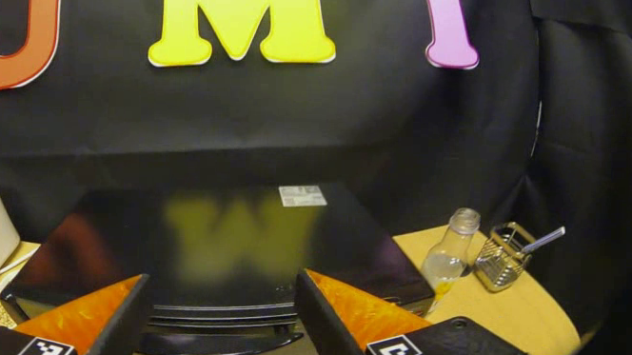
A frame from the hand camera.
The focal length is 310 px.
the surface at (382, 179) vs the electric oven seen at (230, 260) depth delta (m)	0.41
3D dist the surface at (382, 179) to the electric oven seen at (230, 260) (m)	0.46
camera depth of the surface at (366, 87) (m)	0.54
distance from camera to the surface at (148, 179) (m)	0.47
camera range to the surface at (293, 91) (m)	0.50
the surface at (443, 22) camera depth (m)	0.53
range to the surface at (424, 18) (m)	0.53
